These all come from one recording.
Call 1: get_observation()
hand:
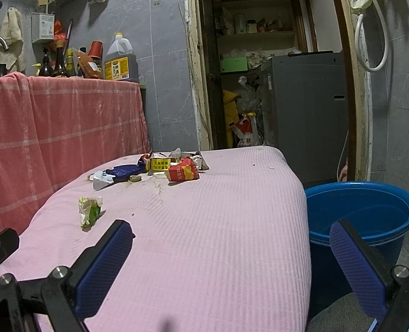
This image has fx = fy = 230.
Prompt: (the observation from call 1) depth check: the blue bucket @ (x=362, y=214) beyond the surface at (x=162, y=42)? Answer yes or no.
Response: No

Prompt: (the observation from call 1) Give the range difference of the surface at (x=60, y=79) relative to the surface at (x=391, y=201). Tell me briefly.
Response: by 78 millimeters

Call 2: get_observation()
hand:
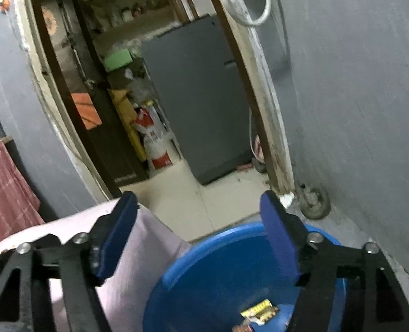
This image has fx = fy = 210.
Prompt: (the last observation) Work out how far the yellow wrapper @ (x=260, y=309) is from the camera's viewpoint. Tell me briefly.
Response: 384 millimeters or so.

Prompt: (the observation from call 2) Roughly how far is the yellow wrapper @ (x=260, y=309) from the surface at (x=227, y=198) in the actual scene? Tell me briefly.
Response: Close to 720 millimeters.

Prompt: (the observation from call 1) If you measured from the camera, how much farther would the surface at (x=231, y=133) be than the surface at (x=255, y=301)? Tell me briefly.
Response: Just about 1722 millimeters.

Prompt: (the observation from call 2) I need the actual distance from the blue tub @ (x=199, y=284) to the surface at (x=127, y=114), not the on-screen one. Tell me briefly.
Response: Best guess: 1443 millimeters.

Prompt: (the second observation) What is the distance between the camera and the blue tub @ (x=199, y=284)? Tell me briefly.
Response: I'd estimate 324 millimeters.

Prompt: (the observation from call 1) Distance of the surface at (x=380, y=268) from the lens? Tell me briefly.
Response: That's 60 millimeters.

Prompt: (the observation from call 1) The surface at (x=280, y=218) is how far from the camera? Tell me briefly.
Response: Approximately 246 millimeters.

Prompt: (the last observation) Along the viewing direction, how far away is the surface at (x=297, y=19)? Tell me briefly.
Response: It's roughly 485 millimeters from the lens.

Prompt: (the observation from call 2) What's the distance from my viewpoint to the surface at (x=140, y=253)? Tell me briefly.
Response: Roughly 272 millimeters.

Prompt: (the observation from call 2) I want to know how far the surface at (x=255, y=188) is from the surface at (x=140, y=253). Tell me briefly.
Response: Somewhere around 873 millimeters.

